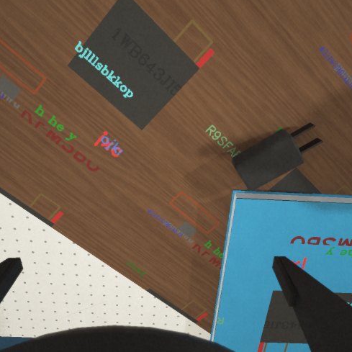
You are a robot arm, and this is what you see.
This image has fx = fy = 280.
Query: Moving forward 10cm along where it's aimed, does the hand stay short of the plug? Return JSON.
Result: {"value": false}
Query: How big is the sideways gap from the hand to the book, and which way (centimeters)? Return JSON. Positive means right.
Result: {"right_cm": 11.3}
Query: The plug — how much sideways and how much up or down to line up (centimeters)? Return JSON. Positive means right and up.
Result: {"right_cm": 7.4, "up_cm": 0.9}
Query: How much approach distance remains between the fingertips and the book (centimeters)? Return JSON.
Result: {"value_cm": 8.7}
